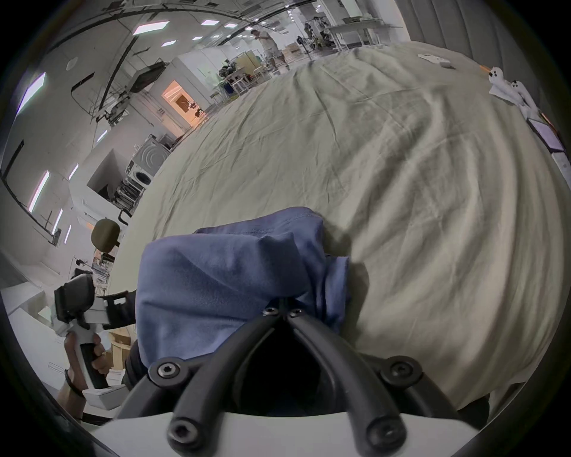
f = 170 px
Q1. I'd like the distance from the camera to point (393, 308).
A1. It's about 8.1 cm away.

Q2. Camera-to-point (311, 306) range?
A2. I'd say 10.0 cm.

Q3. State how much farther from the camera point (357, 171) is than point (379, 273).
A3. It's 4.4 cm farther away.

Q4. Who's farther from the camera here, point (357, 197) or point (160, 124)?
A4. That would be point (160, 124).

